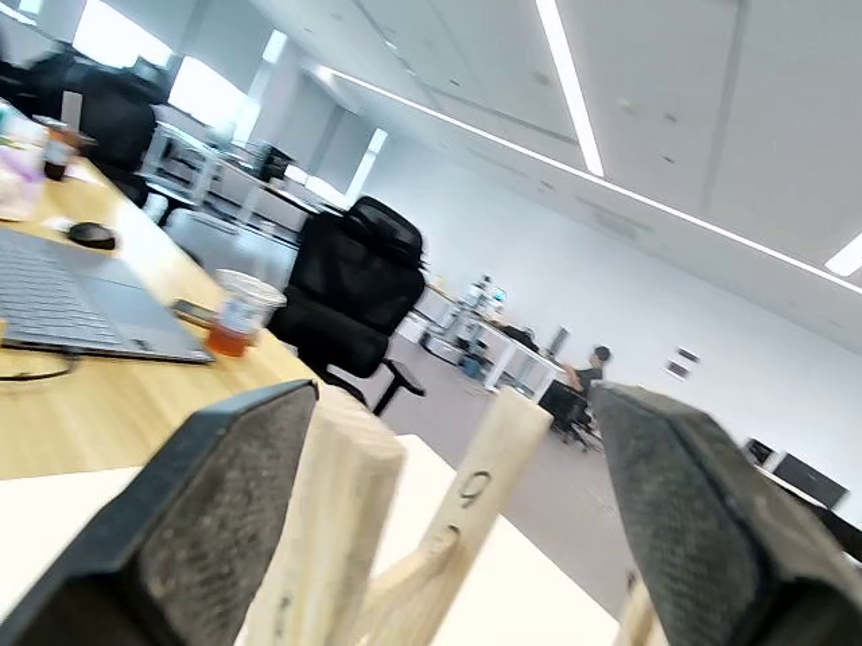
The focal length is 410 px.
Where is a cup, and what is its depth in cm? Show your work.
Location: (252, 302)
Edge pixels: (241, 356), (252, 276)
Size in pixels = sqrt((252 - 241)^2 + (356 - 276)^2) = 81 px
Real size ≈ 13.5 cm
Depth = focal length * real size / size in pixels = 410 * 13.5 / 81 = 68.3 cm
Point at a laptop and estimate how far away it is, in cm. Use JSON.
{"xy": [76, 299], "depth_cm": 54.7}
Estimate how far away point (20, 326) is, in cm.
44.0
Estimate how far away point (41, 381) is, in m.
0.41
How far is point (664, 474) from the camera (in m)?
0.07
